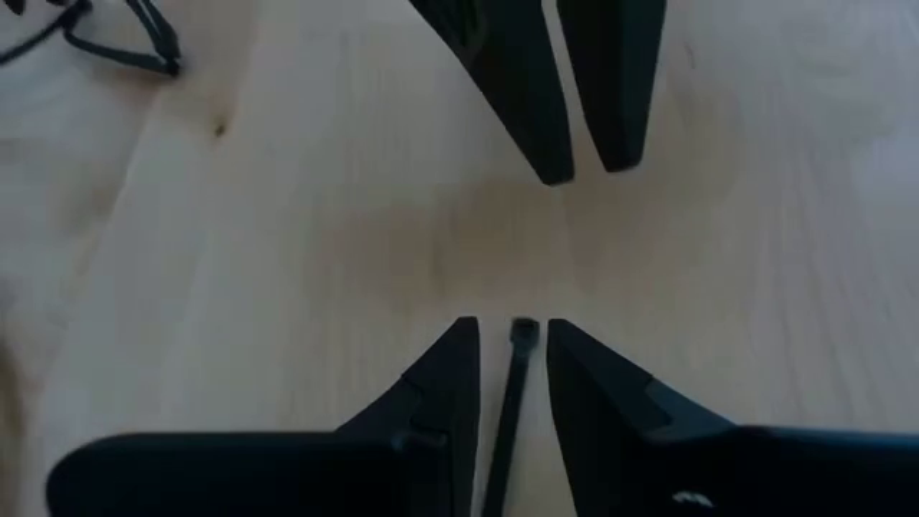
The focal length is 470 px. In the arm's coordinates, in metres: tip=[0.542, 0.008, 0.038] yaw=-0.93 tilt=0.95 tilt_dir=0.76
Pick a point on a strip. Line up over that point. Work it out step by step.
Strip: at (513, 381)
Going straight down, the gripper lands at: (511, 377)
Offset right in the image ≈ 0.000 m
Offset up in the image ≈ -0.001 m
Image right, in the arm's axes = (cos(yaw), sin(yaw)) = (cos(-0.93), sin(-0.93)) = (0.598, -0.802)
Image up, in the arm's axes = (-sin(yaw), cos(yaw)) = (0.802, 0.598)
Move = offset right × image right + offset up × image up = 0.000 × (0.598, -0.802) + (-0.001) × (0.802, 0.598) = (-0.001, -0.001) m
Goal = tip + move = (0.542, 0.008) + (-0.001, -0.001) = (0.541, 0.007) m
Distance to move = √((-0.001)² + (-0.001)²) = 0.001 m
Lined up before moving (within 0.02 m)? 0.001 < 0.02, so yes
